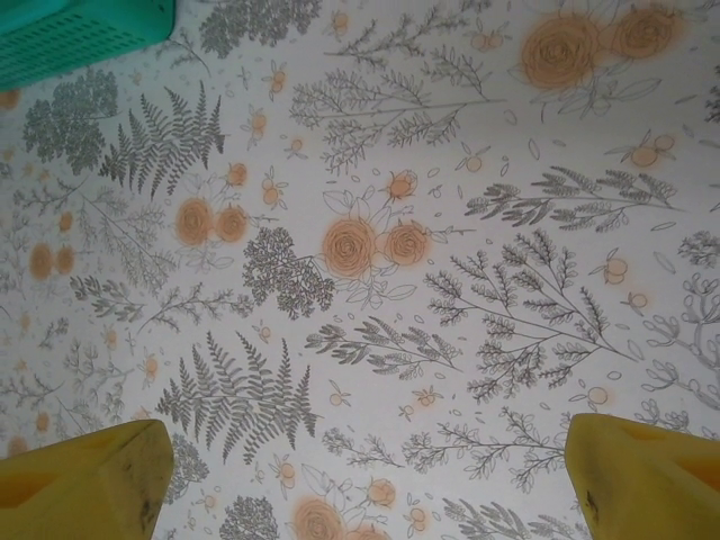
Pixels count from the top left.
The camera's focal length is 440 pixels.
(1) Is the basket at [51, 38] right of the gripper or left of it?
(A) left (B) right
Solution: A
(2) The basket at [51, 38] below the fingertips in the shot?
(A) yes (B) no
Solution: B
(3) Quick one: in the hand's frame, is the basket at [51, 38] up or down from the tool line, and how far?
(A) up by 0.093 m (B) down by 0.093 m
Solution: A
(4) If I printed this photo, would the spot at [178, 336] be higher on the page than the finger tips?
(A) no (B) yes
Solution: B
